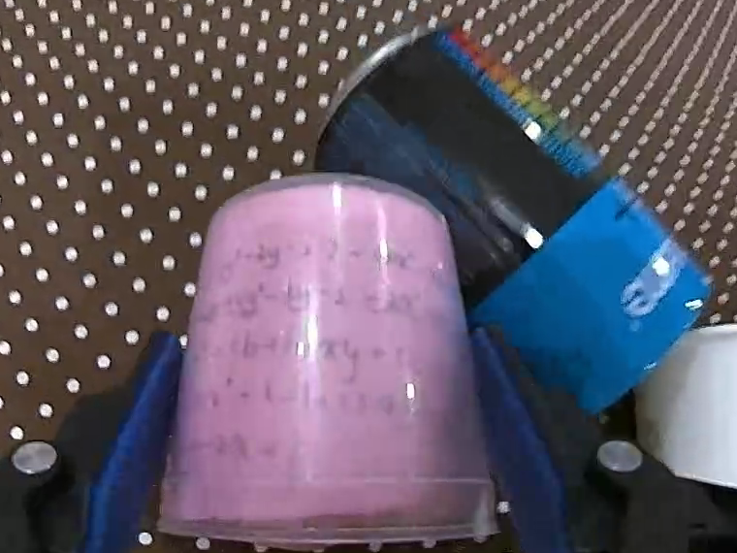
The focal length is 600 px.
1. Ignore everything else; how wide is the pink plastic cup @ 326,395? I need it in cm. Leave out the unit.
5.2
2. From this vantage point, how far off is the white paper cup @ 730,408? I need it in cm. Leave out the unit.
12.4
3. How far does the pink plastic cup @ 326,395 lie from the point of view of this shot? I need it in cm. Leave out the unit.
9.2
